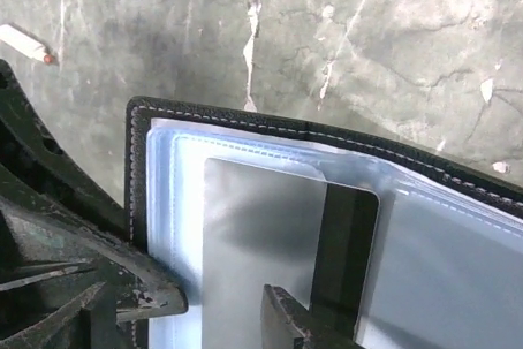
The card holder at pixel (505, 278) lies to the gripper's right.
